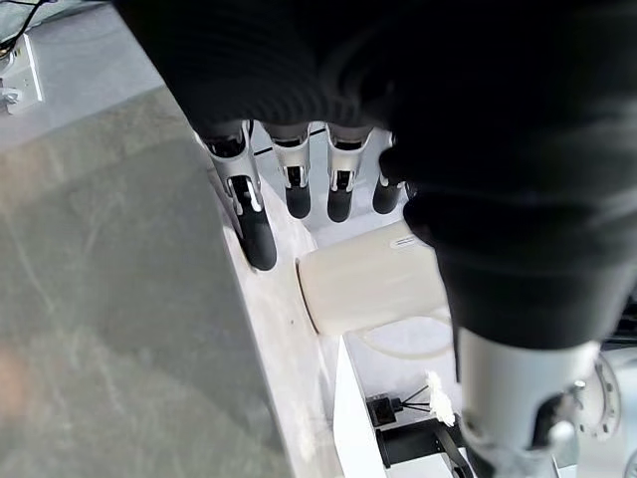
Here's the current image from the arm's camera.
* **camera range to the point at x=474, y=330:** 68 mm
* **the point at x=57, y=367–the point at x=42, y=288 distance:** 38 mm
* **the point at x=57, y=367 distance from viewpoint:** 144 mm
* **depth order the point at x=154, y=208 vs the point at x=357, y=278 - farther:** The point at x=357, y=278
